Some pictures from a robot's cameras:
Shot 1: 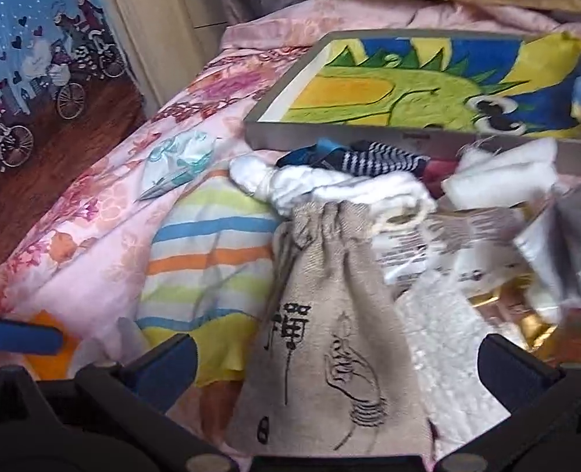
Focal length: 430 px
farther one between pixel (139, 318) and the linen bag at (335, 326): Pixel (139, 318)
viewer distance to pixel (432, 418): 8 in
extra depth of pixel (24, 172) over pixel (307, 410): 27 in
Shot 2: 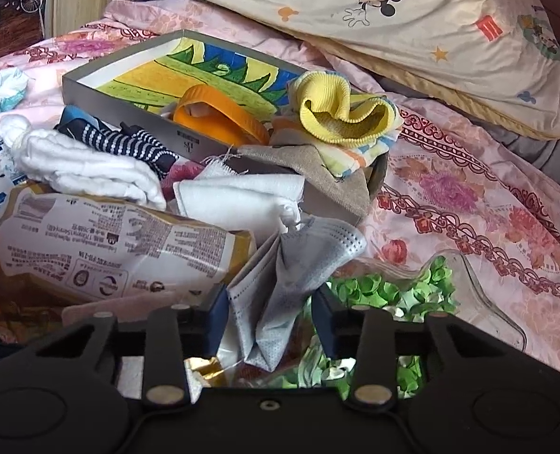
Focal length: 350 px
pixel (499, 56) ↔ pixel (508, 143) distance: 6 in
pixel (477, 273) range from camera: 14 in
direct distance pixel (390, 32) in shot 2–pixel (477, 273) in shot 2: 16 in
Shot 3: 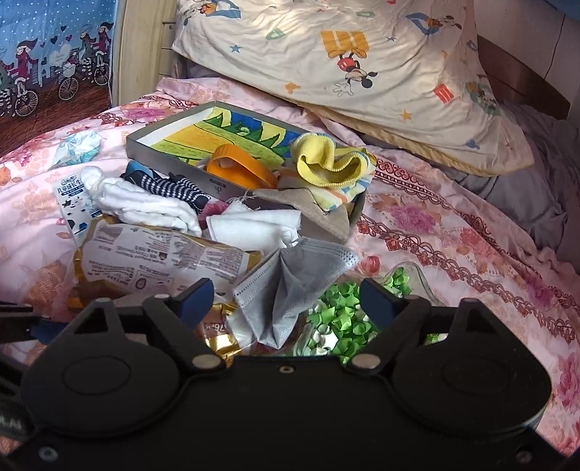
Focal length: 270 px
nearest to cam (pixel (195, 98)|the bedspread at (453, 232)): The bedspread at (453, 232)
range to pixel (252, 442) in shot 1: 8 in
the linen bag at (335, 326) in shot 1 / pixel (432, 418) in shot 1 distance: 3 in
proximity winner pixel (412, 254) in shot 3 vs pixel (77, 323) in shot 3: Pixel (77, 323) in shot 3
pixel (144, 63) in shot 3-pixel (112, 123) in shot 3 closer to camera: Pixel (112, 123) in shot 3
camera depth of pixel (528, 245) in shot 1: 8 in
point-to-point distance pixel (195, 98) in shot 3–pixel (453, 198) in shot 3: 27 in
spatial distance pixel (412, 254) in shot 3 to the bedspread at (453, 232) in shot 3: 6 in
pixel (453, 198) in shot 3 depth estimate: 21 in
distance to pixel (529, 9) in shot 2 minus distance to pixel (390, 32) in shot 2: 3 in
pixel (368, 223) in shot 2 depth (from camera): 14 in
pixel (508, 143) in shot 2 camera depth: 20 in
